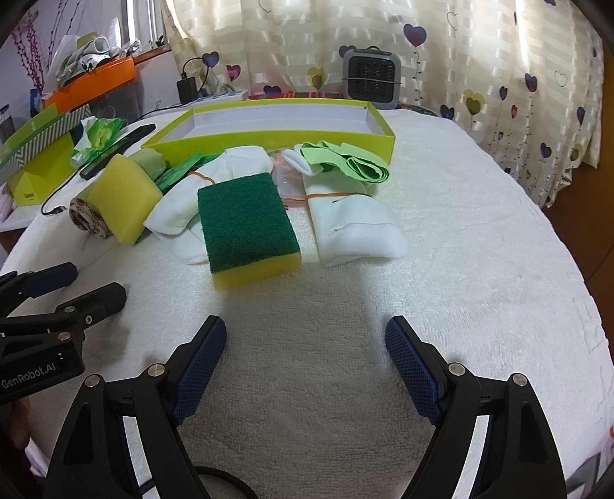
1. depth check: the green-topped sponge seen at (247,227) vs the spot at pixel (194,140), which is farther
the spot at pixel (194,140)
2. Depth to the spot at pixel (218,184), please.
132mm
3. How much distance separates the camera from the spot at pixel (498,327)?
109mm
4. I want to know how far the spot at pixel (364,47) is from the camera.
428mm
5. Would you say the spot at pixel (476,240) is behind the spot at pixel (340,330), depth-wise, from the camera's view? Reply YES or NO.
YES
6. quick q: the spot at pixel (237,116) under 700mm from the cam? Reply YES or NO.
YES
